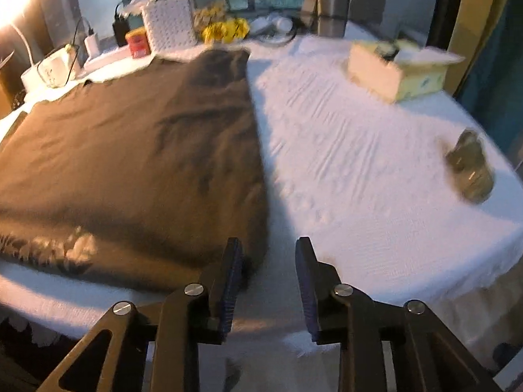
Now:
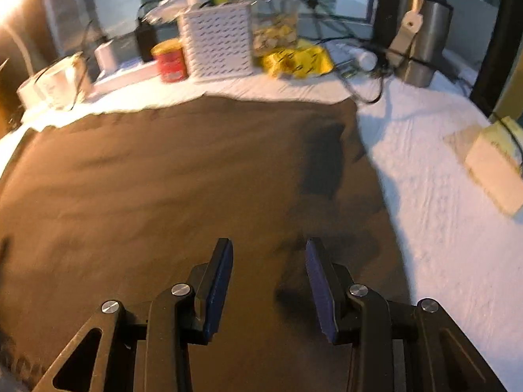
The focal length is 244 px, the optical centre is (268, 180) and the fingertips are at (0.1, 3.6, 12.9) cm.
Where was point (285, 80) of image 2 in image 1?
[217, 45]
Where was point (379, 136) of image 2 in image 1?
[275, 65]
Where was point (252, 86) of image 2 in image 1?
[192, 51]
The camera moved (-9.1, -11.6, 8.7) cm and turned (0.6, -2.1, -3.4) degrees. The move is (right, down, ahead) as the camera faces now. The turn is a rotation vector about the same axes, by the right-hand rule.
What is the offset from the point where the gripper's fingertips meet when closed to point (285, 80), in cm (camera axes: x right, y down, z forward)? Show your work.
Same point in image 1: (217, 45)
Lens distortion: too large to triangulate
Estimated depth ~ 32.4 cm
Right of the camera ~ 2.4 cm
Down from the camera ~ -14.1 cm
From the fingertips = (right, down, depth) - fingertips = (2.4, -14.1, 32.4) - (0.1, 3.6, 12.9) = (2.3, -17.7, 19.5) cm
If I closed now, would that point be between the fingertips? no
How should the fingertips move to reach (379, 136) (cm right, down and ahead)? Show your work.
Same point in image 1: (275, 65)
Lens distortion: too large to triangulate
Estimated depth ~ 24.1 cm
Right of the camera ~ 12.0 cm
Down from the camera ~ -4.7 cm
From the fingertips = (right, down, depth) - fingertips = (12.0, -4.7, 24.1) - (0.1, 3.6, 12.9) = (11.9, -8.3, 11.2) cm
If I closed now, would that point be between the fingertips? no
